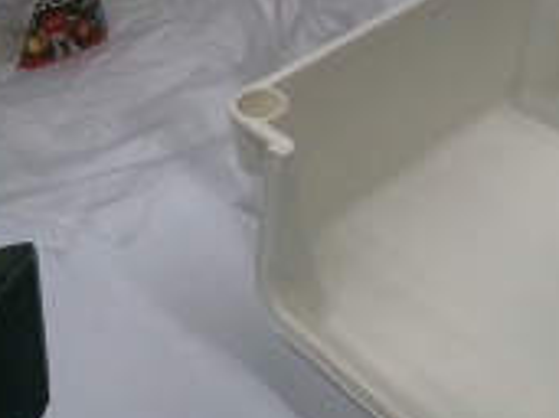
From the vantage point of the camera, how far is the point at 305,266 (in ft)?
0.82

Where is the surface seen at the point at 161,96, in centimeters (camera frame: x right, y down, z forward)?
(-6.1, -5.8, 36.9)

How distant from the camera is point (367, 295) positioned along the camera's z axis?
0.27 metres

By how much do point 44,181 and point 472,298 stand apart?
0.645 ft

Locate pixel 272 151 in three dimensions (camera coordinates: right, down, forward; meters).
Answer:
(-0.002, -0.017, 0.216)

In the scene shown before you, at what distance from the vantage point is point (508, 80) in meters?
0.35

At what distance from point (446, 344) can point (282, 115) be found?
0.337ft

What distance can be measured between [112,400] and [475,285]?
0.467 ft

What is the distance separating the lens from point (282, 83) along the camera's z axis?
24.3cm

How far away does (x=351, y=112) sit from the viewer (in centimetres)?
27.6

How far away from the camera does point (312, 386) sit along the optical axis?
0.25 metres

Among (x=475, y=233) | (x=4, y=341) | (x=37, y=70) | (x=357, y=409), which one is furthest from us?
(x=37, y=70)

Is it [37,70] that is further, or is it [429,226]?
[37,70]

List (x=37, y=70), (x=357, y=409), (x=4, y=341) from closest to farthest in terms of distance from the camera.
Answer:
(x=4, y=341) → (x=357, y=409) → (x=37, y=70)

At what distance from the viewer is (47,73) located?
0.39m

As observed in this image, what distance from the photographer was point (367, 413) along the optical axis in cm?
22.6

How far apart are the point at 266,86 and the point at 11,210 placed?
14.5 cm

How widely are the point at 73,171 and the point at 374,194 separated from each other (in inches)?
5.50

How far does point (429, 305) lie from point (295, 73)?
0.10 meters

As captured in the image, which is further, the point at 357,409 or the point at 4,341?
the point at 357,409

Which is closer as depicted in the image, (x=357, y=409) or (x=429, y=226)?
(x=357, y=409)

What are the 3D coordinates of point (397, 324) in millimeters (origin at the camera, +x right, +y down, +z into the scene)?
(43, 43, 265)

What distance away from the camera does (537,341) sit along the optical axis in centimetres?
25.8
